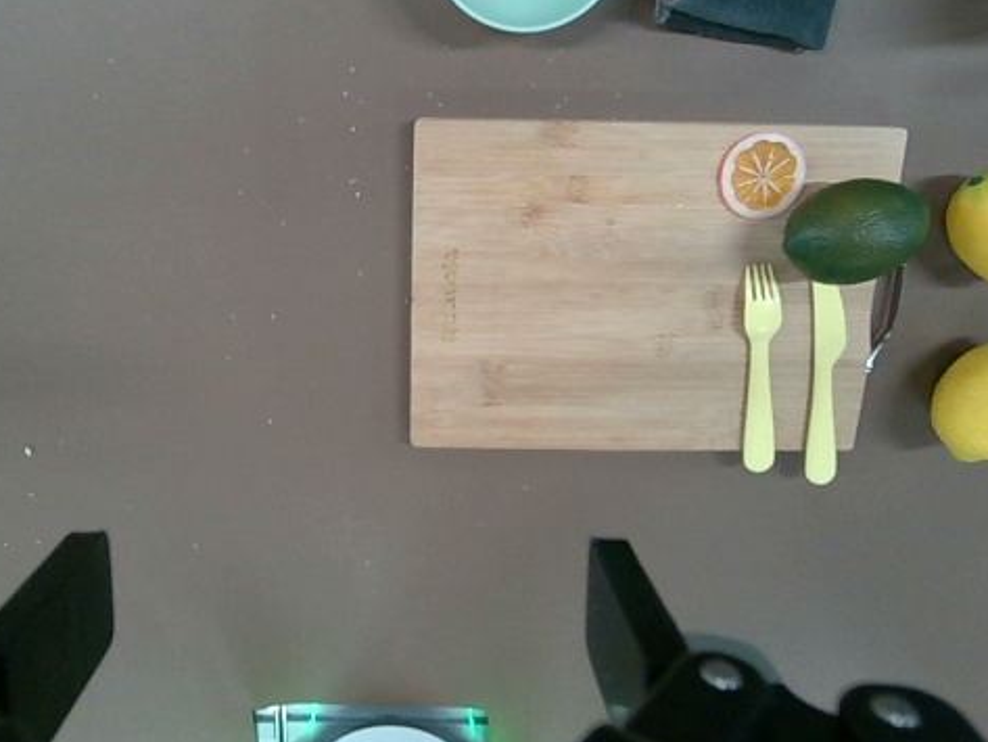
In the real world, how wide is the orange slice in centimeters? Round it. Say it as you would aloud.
Six centimetres
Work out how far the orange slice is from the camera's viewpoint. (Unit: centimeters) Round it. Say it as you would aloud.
Fifty-three centimetres
